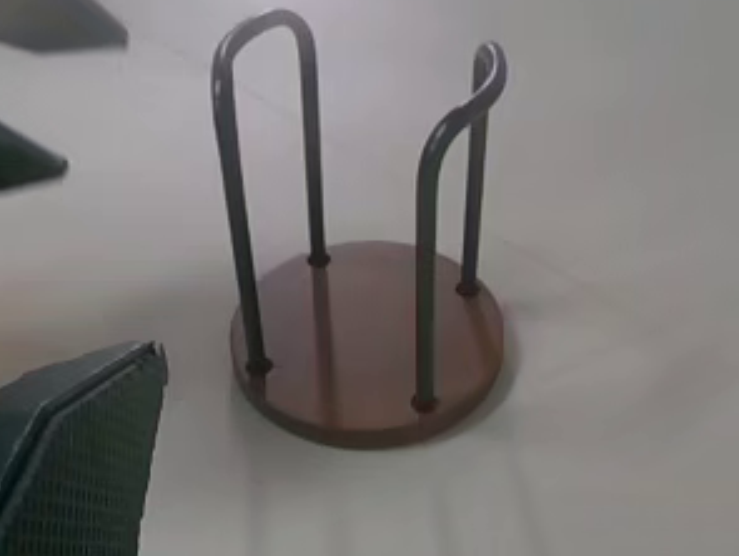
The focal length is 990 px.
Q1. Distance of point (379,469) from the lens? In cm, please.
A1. 33.9 cm or so.

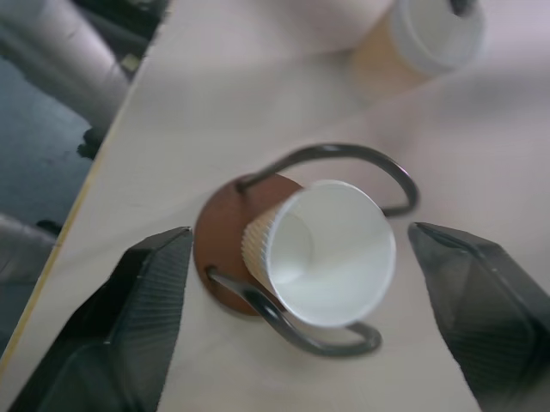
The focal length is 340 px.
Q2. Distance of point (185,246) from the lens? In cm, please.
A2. 9.5 cm or so.

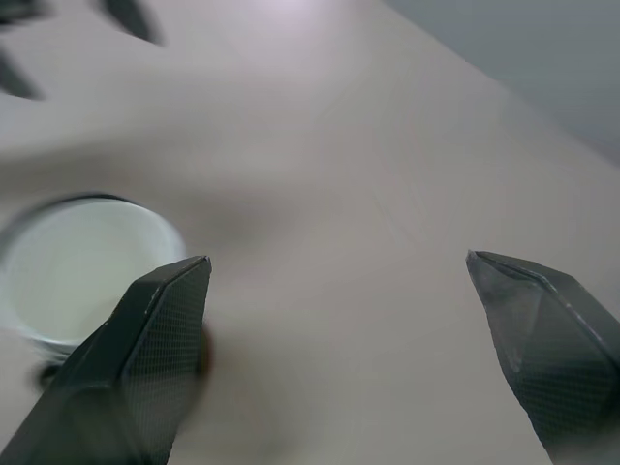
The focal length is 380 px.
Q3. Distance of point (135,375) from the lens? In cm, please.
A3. 6.0 cm or so.

